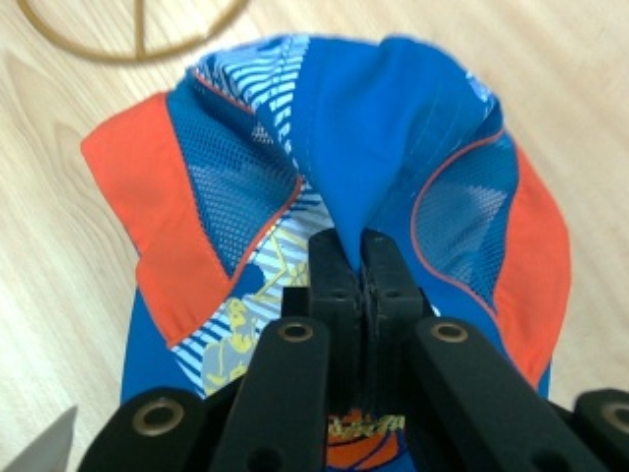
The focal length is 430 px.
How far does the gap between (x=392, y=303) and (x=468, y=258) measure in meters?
0.068

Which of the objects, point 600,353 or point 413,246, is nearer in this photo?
point 413,246

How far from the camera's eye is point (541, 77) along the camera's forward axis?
0.838 feet

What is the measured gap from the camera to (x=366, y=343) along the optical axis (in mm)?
84

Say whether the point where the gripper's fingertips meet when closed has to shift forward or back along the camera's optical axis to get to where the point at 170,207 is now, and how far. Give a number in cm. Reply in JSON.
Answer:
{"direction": "forward", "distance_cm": 3.1}

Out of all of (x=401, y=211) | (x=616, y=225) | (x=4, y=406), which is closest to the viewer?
(x=401, y=211)

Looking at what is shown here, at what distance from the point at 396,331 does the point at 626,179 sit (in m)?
0.239

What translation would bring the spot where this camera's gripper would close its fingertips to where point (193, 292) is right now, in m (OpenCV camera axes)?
(-0.045, 0.011, 0.019)

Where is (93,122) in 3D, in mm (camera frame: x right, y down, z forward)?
(-129, -66, 247)

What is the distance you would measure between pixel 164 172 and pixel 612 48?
27.6 centimetres

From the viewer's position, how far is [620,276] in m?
0.235

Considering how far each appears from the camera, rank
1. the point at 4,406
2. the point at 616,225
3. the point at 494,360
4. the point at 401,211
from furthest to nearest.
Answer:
the point at 616,225 → the point at 4,406 → the point at 401,211 → the point at 494,360

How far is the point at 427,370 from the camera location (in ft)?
0.213

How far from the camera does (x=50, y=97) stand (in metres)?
0.250

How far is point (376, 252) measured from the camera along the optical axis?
0.312 ft

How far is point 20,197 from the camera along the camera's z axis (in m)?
0.238

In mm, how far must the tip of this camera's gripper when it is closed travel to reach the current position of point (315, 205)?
23

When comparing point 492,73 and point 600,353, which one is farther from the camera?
point 492,73

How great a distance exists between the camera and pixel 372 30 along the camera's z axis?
10.19 inches

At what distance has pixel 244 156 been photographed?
14.0 cm

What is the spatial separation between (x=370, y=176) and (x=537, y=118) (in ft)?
0.622

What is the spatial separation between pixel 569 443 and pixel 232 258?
0.100m

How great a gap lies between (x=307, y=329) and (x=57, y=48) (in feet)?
0.890

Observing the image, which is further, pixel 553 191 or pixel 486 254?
pixel 553 191

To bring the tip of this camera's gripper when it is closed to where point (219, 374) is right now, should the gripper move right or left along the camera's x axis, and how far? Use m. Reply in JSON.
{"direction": "left", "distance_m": 0.034}

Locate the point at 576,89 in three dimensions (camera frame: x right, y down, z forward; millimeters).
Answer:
(157, -88, 255)

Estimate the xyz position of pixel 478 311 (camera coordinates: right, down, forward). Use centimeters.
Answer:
(4.9, 2.3, 12.7)
